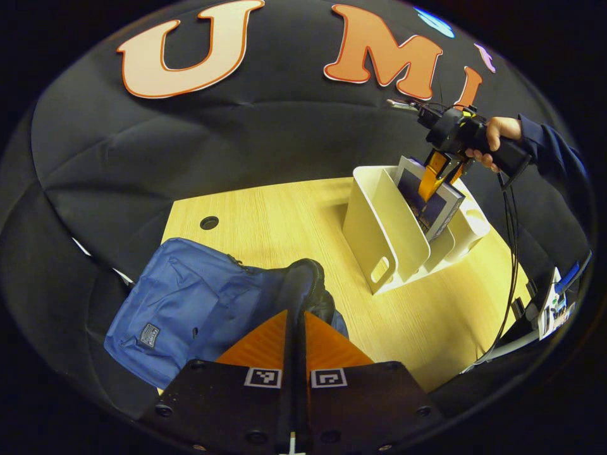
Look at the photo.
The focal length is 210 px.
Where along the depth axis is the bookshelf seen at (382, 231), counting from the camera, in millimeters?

364 mm

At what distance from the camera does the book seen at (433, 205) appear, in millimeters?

356 mm

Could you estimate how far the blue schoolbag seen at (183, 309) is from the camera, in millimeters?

266 mm

